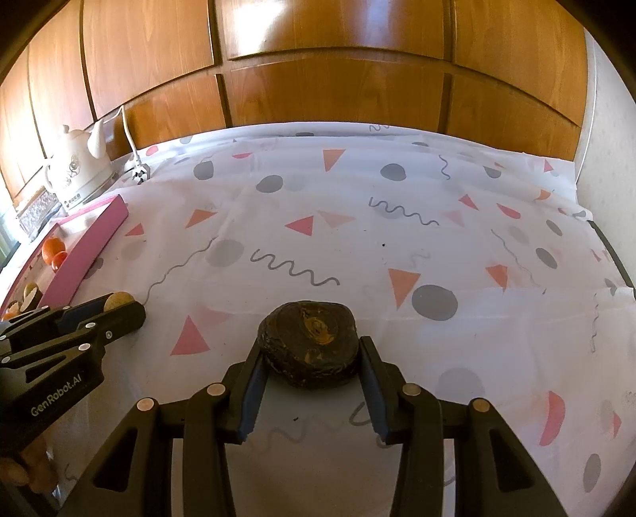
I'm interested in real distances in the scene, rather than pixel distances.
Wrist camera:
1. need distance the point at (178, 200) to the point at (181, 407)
~245 millimeters.
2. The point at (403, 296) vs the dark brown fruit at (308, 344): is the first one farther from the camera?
Yes.
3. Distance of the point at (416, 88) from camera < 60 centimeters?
Yes.
